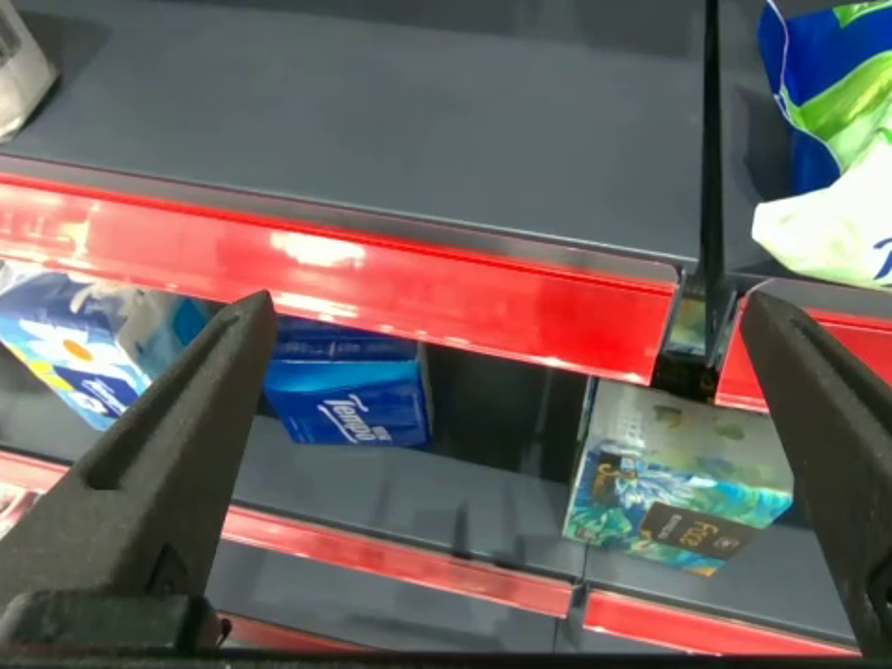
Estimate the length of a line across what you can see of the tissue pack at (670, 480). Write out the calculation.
True size ≈ 13.9 cm
Edges: (581, 459), (786, 508)
Apparent size = √((786 − 581)² + (508 − 459)²) = 211 px
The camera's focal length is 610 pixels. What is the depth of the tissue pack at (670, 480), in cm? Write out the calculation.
Depth = focal length × true size ÷ apparent size = 610 × 13.9 ÷ 211 = 40.2 cm
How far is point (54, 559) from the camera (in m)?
0.066
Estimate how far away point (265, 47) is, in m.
0.304
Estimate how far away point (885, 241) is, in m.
0.170
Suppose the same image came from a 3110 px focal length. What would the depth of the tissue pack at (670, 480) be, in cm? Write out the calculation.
Depth = focal length × true size ÷ apparent size = 3110 × 13.9 ÷ 211 = 204.9 cm
